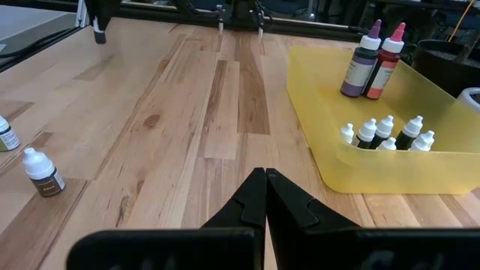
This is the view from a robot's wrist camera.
For the slowest grab of the purple cap located at 373,32, should the gripper parked at the right or left edge of the picture be used?
A: left B: right
A
If a printed copy of the photo were rotated by 180 degrees twice, where would the translucent yellow tray located at 358,171 be, left or right?
A: right B: left
A
